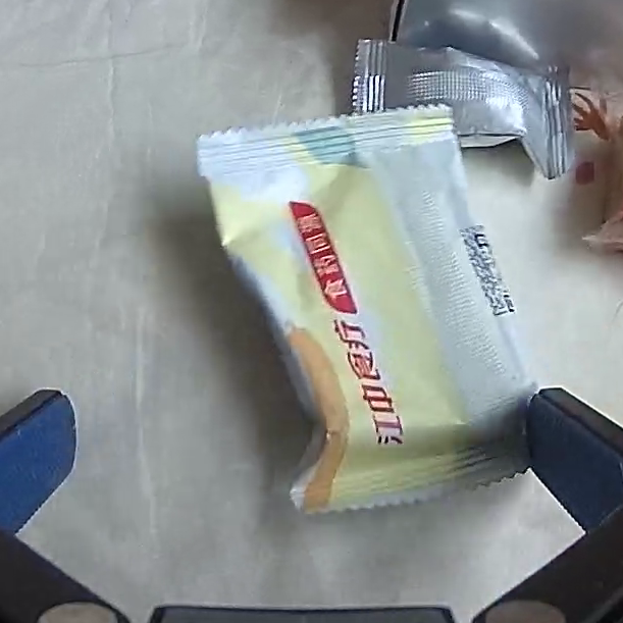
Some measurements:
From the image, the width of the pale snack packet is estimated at 0.046 meters.
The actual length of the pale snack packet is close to 0.083 meters.
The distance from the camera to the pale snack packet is 0.152 meters.
